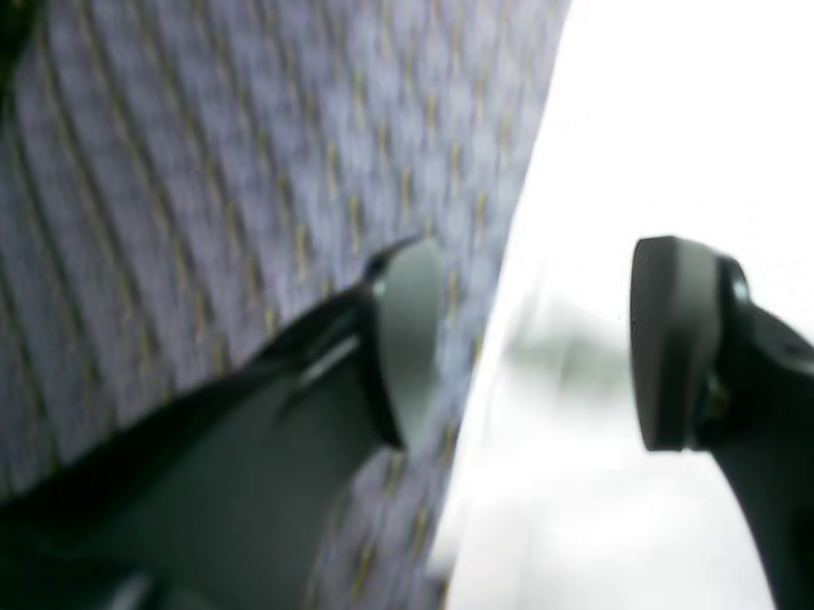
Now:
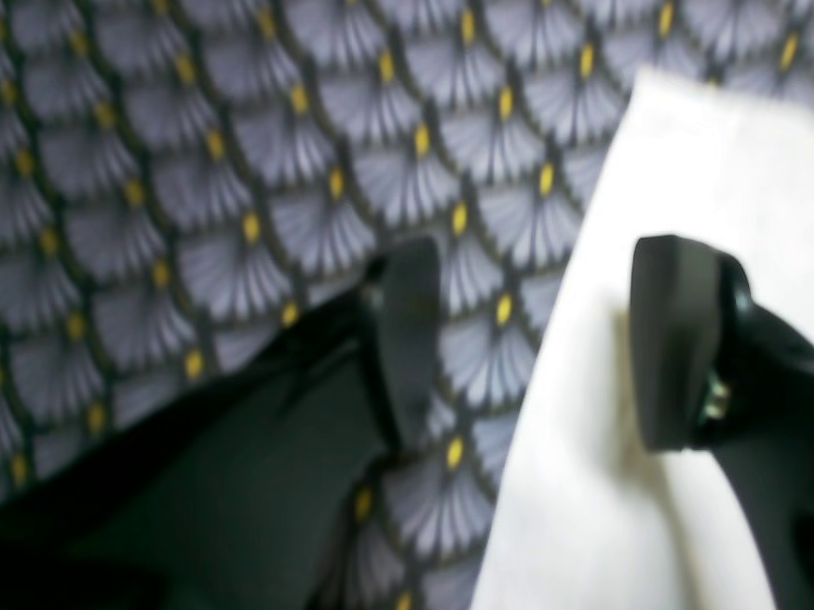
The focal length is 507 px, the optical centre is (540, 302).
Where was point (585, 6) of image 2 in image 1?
out of view
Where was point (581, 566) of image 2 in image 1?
[585, 158]
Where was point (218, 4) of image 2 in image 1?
out of view
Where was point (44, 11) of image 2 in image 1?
out of view
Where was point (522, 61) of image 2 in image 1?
out of view
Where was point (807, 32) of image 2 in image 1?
out of view
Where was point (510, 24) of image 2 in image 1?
out of view
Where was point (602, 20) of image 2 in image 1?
out of view
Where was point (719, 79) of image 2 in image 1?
out of view
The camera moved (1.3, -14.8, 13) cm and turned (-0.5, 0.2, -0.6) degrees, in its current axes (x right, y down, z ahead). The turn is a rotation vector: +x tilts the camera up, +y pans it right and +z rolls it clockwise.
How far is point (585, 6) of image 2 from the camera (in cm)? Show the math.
Same point in image 1: out of view, so can't triangulate
Estimated depth ≈ 16.2 cm
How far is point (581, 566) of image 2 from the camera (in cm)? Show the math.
Same point in image 1: (585, 158)
Lens distortion: small
With the camera's turn undone = (585, 158) rotated by (0.5, -0.2, 0.6) degrees = (585, 154)
Parallax in y = 154 − 566 = -412 px
Pixels from centre = 154 − 302 = -148 px
Depth = (focal length × move down − pixels from centre × move ahead) ÷ parallax = (507 × (-14.8) − (-148) × 13) ÷ (-412) = (-7503.6 − (-1924)) ÷ (-412) = -5579.6 ÷ (-412) = 13.5 cm
